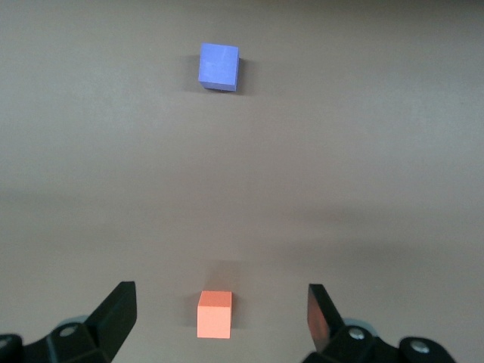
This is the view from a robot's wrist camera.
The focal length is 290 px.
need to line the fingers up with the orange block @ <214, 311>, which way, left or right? Left
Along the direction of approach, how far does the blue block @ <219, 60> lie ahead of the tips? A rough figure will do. 33 cm
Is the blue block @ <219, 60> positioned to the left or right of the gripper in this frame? Left
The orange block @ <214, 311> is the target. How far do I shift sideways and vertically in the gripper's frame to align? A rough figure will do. 4 cm to the left and 22 cm down
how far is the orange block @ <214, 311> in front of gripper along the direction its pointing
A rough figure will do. 35 cm
